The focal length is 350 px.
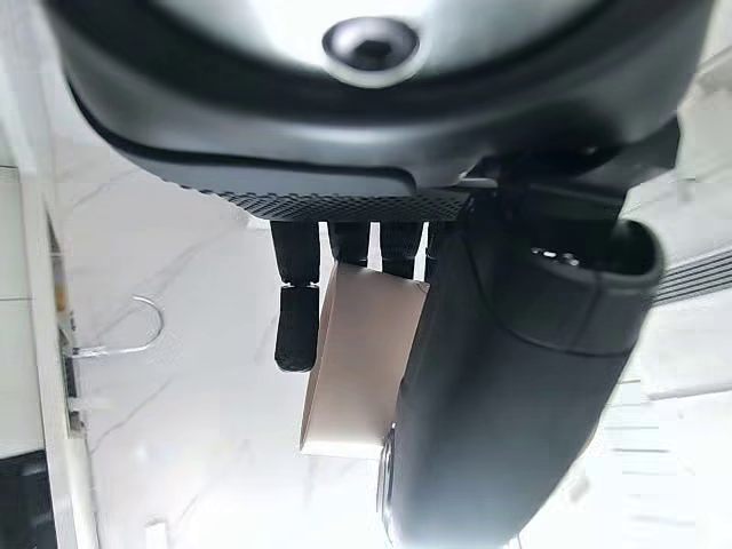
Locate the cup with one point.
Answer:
(360, 356)

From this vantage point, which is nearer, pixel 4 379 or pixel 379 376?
pixel 379 376

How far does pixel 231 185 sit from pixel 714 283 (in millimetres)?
1392

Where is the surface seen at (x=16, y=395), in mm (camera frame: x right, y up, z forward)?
(-880, -258, 824)

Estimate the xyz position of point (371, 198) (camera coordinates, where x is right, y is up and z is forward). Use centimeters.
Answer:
(-0.3, 2.3, 8.7)

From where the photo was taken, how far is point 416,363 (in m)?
0.080

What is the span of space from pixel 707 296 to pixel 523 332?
135.6 centimetres

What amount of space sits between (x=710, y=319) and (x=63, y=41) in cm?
141.6

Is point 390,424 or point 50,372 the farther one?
point 50,372

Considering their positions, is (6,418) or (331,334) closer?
(331,334)

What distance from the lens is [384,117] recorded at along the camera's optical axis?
0.050 meters

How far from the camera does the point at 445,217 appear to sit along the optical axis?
10.1cm

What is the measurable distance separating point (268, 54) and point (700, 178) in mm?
1416

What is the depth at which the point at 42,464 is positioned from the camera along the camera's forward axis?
808mm

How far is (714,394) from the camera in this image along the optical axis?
3.381ft

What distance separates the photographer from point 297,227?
13.5 centimetres

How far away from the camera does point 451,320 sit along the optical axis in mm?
68

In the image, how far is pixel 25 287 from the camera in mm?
879
